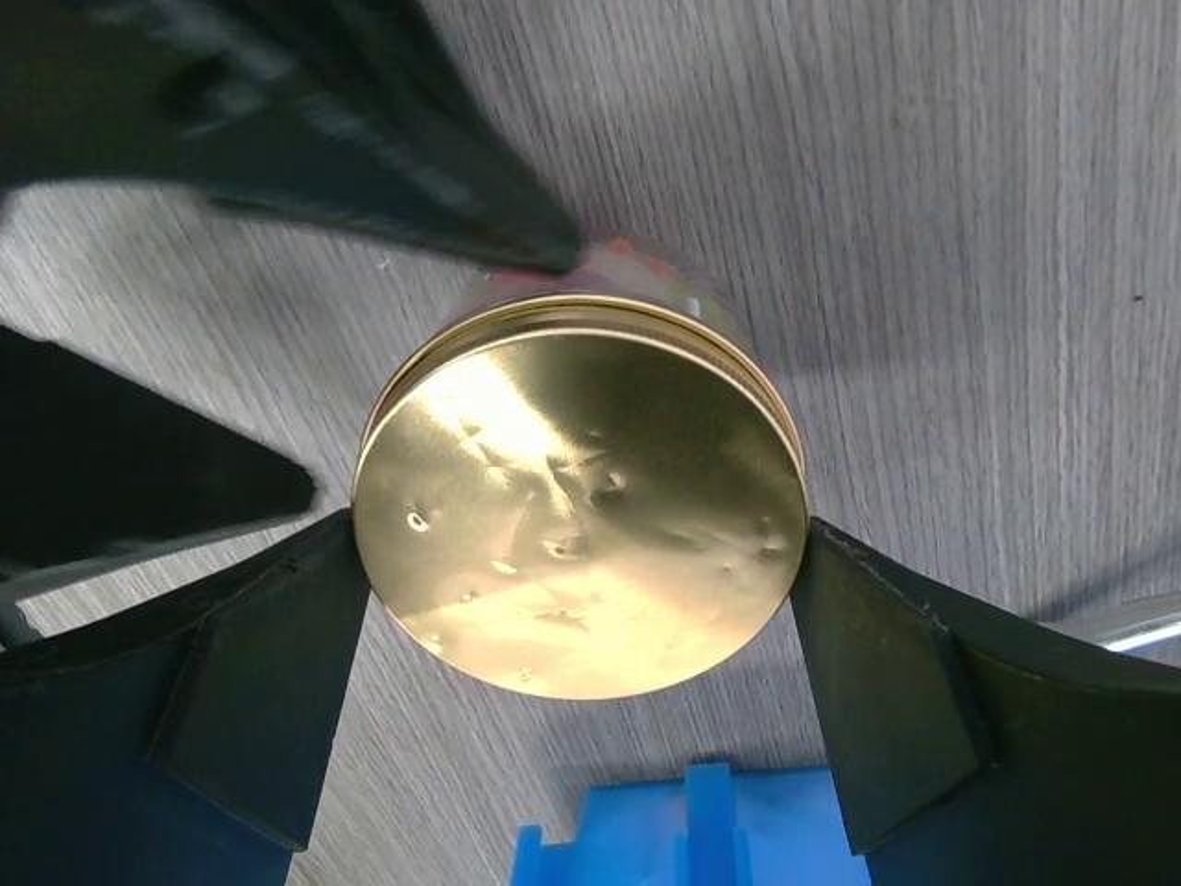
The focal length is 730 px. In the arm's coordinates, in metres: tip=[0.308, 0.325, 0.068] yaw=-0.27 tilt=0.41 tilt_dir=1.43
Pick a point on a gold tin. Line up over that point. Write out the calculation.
Gold tin: at (580, 499)
Spot straight below the gripper: (579, 529)
Error right in the picture ≈ 0.002 m
Error up in the picture ≈ 0.020 m
Picture right, in the arm's axes = (cos(yaw), sin(yaw)) = (cos(-0.27), sin(-0.27)) = (0.964, -0.267)
Picture up, in the arm's axes = (-sin(yaw), cos(yaw)) = (0.267, 0.964)
Move = error right · picture right + error up · picture up = 0.002 · (0.964, -0.267) + 0.020 · (0.267, 0.964) = (0.007, 0.019) m
New position = tip + move = (0.308, 0.325) + (0.007, 0.019) = (0.315, 0.344) m
Length of the move = √(0.007² + 0.019²) = 0.02025 m
Already lined up (within 0.02 m)? 0.02025 ≥ 0.02, so no
